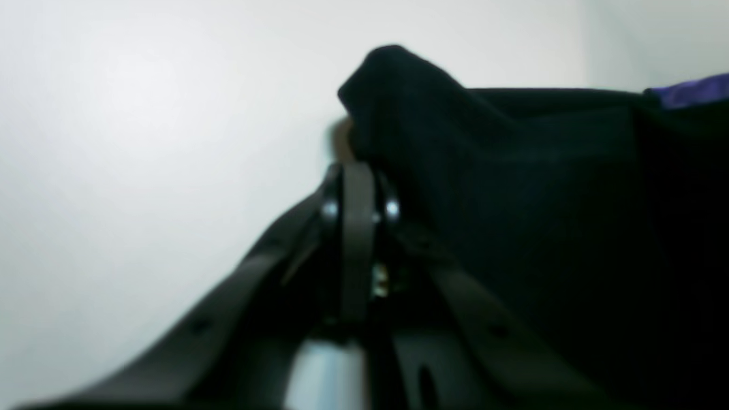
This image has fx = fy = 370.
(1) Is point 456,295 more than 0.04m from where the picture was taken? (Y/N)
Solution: Y
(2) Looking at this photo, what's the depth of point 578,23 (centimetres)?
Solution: Estimated at 19.2cm.
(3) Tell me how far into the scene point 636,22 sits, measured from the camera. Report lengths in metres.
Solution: Maybe 0.213m.
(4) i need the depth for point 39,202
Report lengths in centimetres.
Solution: Looks like 9.0cm.
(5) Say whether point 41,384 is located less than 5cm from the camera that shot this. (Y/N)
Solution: N
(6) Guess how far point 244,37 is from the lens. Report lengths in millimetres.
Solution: Its depth is about 118mm.
